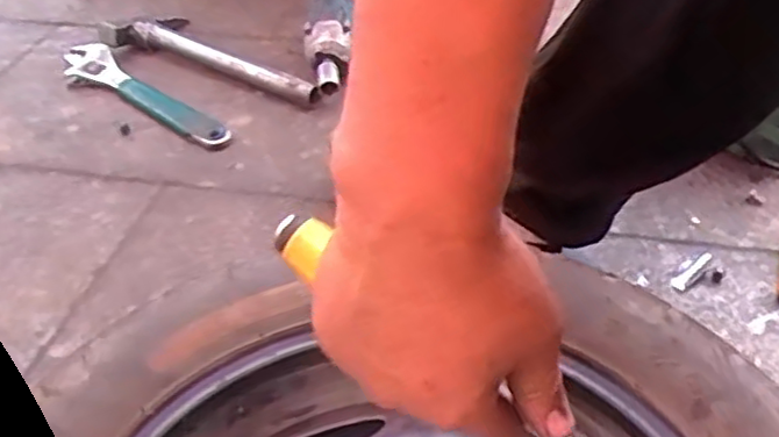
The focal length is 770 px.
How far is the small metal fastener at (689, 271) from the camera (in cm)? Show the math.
Edges: (674, 289), (712, 255)
True span across the view ≈ 4.2 cm
Span in pixels = √((712 - 674)² + (289 - 255)²) = 51 px
Distance from the camera = focal length × true span / span in pixels = 770 × 4.2 / 51 = 63.4 cm
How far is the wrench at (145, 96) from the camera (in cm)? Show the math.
Edges: (63, 54), (232, 135)
True span across the view ≈ 21.1 cm
Span in pixels = √((232 - 63)² + (135 - 54)²) = 187 px
Distance from the camera = focal length × true span / span in pixels = 770 × 21.1 / 187 = 86.9 cm
